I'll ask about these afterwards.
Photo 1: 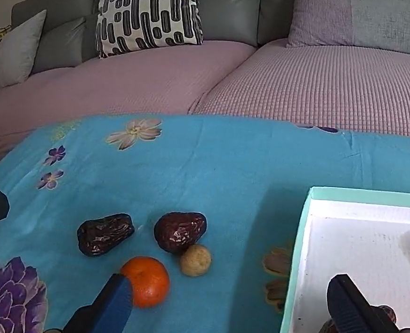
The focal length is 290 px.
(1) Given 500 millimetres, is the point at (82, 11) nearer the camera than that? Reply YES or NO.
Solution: NO
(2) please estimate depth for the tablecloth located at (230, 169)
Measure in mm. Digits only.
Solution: 299
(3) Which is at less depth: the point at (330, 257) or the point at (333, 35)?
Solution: point at (330, 257)
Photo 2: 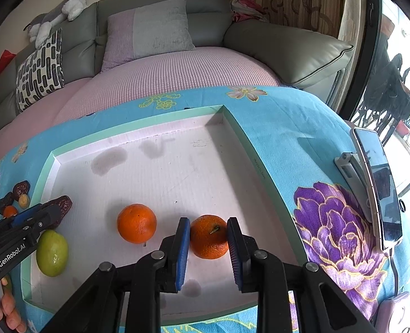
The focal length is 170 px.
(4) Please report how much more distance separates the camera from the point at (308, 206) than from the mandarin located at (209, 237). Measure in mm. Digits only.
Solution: 37
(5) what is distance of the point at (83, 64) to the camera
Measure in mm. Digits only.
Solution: 634
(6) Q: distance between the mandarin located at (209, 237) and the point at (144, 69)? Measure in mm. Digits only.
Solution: 512
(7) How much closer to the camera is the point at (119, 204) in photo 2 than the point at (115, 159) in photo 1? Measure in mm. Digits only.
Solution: 194
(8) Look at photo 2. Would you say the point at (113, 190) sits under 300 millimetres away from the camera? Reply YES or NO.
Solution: YES
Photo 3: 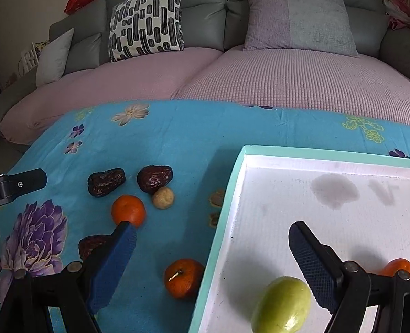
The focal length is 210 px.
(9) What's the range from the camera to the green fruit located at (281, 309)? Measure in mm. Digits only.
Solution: 103
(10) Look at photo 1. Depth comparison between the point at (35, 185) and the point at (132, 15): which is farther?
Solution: point at (132, 15)
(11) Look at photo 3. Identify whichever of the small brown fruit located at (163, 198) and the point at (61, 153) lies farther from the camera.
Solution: point at (61, 153)
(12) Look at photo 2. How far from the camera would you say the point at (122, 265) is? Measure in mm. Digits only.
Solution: 123
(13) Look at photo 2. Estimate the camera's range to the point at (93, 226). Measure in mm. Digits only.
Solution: 148
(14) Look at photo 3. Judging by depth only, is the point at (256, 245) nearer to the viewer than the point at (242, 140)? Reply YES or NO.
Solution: YES
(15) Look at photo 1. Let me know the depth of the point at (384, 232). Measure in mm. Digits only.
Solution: 196
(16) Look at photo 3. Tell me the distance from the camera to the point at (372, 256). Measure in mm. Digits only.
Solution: 136
